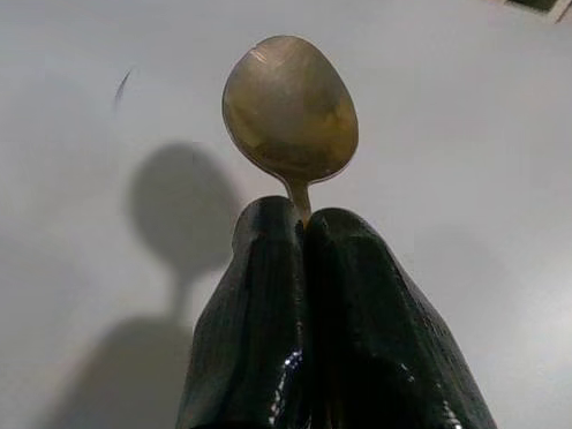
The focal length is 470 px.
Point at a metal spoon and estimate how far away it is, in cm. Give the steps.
Position in the image: (290, 110)
Endpoints: (241, 58), (342, 169)
Size in the image = √((342 − 241)² + (169 − 58)²) = 150 px
True size ≈ 4.3 cm
Depth = focal length × true size / size in the image = 470 × 4.3 / 150 = 13.5 cm
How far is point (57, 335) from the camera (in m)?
0.10
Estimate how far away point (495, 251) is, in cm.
18.0
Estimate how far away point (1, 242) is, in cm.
11.9
